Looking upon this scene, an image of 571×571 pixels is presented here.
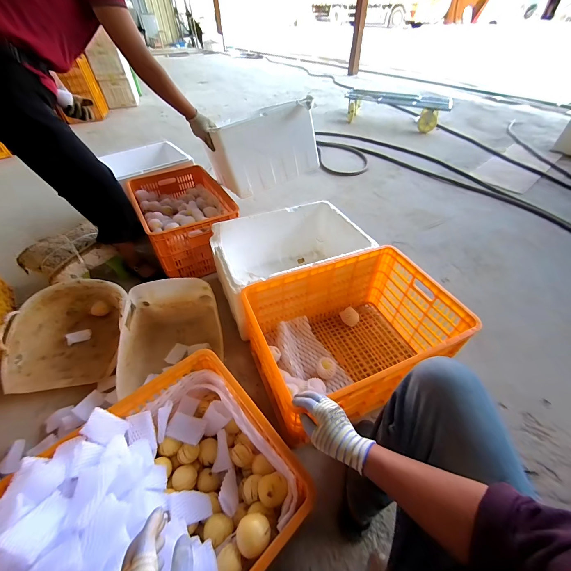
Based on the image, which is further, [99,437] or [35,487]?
[99,437]

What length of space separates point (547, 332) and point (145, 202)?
2013 mm

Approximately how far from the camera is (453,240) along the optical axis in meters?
1.408

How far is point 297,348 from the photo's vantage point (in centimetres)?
101.7

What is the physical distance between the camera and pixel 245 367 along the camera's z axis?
3.299ft

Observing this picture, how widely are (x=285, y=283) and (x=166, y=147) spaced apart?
1.514 meters

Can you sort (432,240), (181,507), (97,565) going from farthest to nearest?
(432,240) → (181,507) → (97,565)

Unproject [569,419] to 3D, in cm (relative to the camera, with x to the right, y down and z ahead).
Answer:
(113.6, 53.3, 107.1)

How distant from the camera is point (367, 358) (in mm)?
1002

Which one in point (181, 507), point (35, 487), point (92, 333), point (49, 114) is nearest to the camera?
point (35, 487)

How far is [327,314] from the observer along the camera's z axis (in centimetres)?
112.6

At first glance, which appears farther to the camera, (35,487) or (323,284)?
(323,284)

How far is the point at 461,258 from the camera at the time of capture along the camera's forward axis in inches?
54.40

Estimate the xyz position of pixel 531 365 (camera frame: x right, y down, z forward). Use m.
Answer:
(1.108, 0.359, 1.207)

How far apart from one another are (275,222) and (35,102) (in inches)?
34.70

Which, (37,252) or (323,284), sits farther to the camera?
(37,252)

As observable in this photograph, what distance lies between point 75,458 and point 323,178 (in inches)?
78.38

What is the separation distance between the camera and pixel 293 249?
1.394 metres

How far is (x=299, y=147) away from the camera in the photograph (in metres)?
1.232

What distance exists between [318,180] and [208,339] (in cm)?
143.6

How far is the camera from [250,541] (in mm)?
463

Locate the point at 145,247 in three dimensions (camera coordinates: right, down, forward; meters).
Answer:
(-0.703, -0.191, 1.350)

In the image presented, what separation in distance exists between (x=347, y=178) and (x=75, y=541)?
2.201 meters
